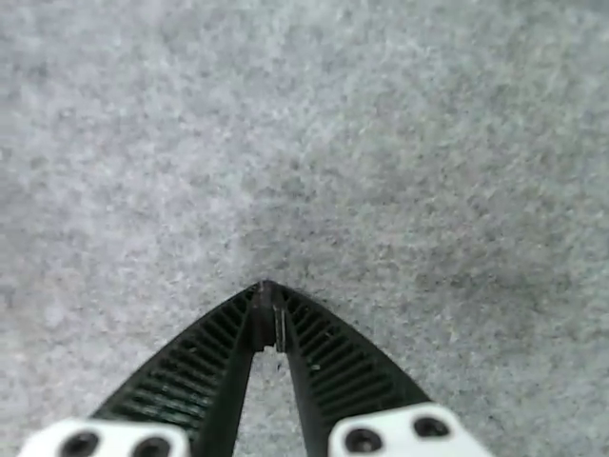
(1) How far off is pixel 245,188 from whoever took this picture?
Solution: about 11.1 centimeters
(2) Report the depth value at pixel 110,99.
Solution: about 10.4 centimeters
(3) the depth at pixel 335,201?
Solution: about 11.2 centimeters
